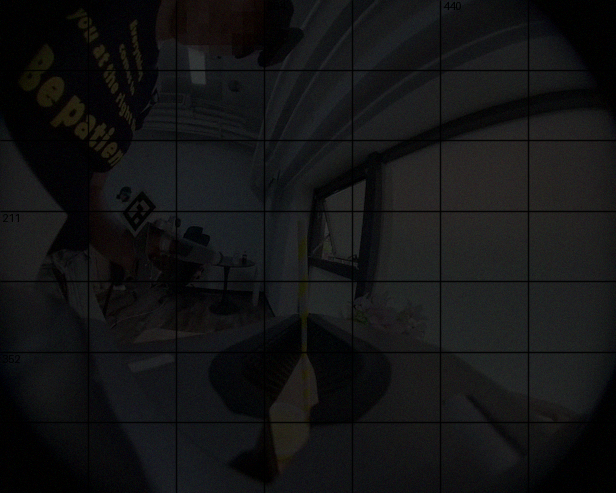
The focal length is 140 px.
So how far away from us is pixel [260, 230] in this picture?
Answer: 2.51 m
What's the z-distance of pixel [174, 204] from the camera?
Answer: 1.90 m
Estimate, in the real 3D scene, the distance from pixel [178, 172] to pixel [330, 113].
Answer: 2.61 m
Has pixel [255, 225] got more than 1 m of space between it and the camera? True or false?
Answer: true
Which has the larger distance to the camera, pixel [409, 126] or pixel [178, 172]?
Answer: pixel [178, 172]
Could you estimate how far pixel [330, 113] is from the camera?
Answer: 0.84 m
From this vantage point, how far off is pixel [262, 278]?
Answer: 2.41 m
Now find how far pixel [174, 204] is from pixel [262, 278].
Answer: 1.97 m
